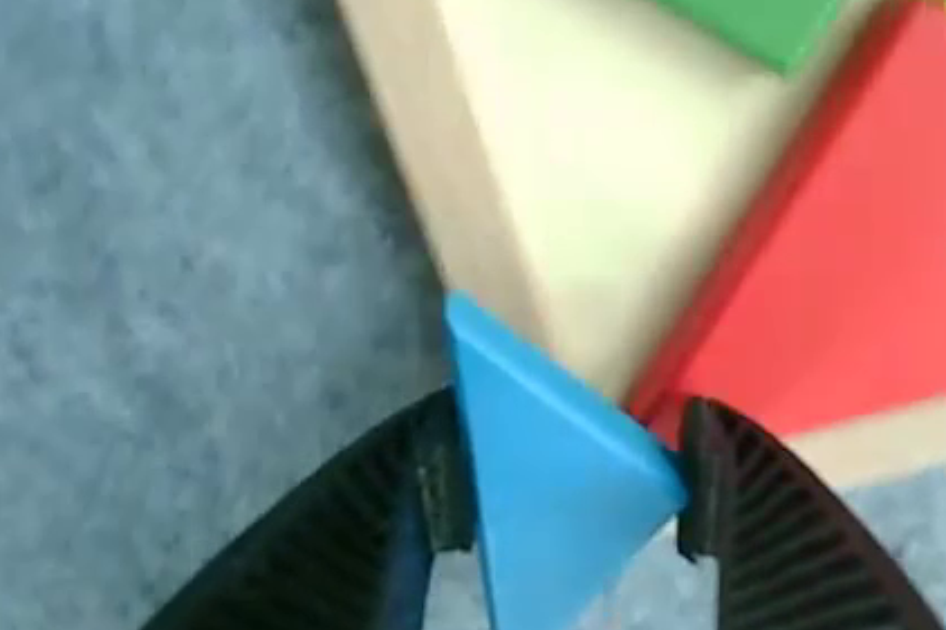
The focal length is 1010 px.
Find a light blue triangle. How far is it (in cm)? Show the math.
Pixel: (577, 483)
Endpoints: (476, 486), (671, 459)
Span in pixels = √((671 − 476)² + (486 − 459)²) = 197 px
Real span ≈ 2.2 cm
Depth = focal length × real span / span in pixels = 1010 × 2.2 / 197 = 11.3 cm
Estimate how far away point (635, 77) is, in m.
0.119
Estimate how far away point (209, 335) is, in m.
0.133
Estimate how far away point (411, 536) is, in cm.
10.5
